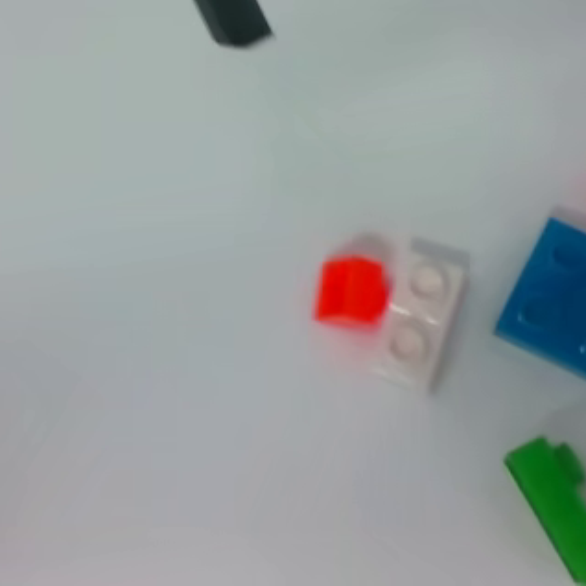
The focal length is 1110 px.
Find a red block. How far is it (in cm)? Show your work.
Position in the image: (349, 292)
Opposite edges: (317, 291), (389, 291)
Size in the image = 389 − 317 = 72 px
Real size ≈ 1.8 cm
Depth = focal length × real size ÷ size in the image = 1110 × 1.8 ÷ 72 = 27.8 cm
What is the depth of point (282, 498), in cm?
27.4
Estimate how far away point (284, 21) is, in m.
0.32
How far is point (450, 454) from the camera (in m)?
0.27
